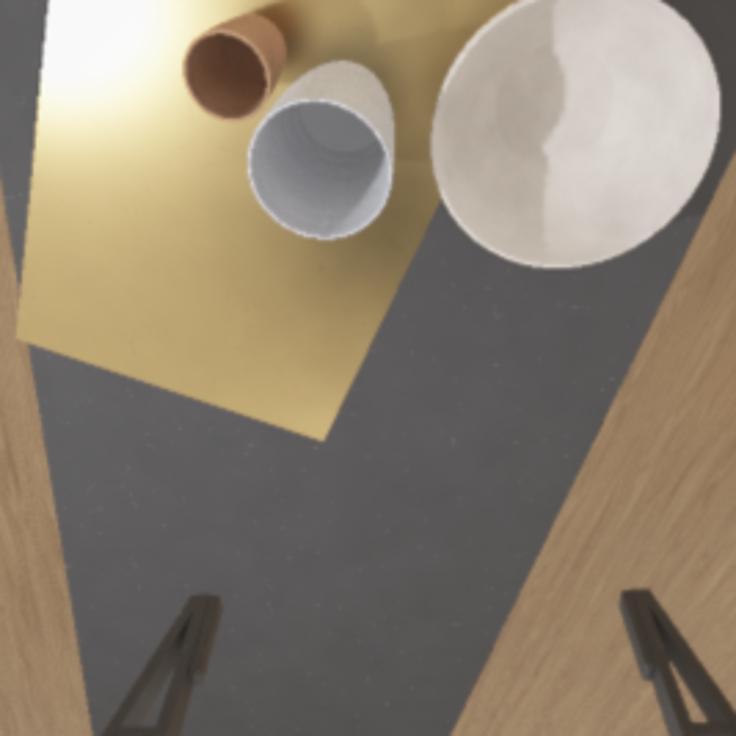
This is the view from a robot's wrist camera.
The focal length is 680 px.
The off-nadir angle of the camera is 37 deg.
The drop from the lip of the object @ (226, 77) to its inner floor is 7 cm.
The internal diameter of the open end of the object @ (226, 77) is 5 cm.
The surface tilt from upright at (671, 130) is 29 deg.
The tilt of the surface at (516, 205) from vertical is 35 deg.
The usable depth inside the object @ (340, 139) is 12 cm.
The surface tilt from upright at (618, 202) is 29 deg.
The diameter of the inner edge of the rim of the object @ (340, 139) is 8 cm.
